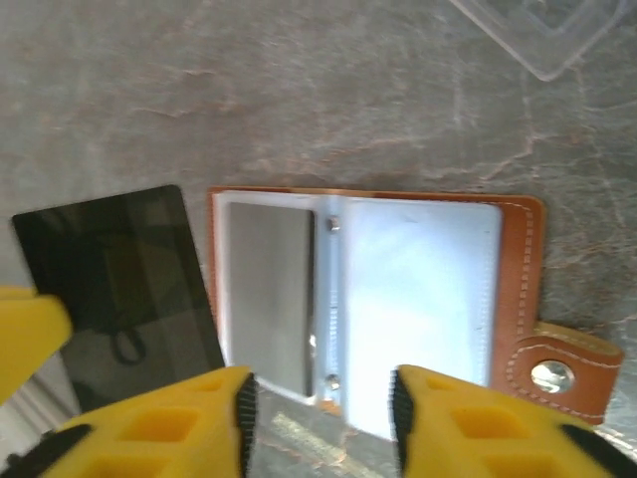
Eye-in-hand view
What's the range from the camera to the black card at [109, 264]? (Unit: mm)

around 139 millimetres

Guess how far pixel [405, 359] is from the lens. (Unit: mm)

around 143 millimetres

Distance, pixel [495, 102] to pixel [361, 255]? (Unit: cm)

around 6.9 centimetres

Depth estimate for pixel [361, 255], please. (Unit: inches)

around 5.8 inches

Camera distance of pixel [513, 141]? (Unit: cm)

around 12.5 centimetres

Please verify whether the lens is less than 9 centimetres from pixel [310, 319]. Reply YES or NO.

NO

